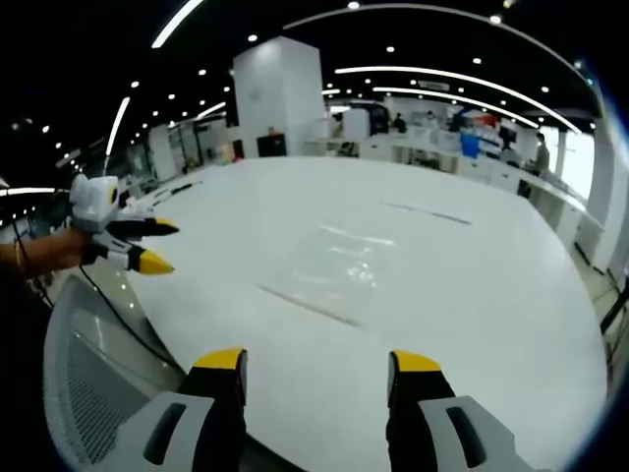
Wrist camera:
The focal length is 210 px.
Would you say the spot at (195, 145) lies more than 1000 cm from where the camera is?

No.

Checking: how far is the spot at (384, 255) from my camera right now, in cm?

36.0 cm.

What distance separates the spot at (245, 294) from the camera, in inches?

11.9 in.

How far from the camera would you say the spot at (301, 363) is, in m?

0.209 m.

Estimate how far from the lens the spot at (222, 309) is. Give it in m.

0.278 m.

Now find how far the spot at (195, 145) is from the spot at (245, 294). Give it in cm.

606.4 cm.

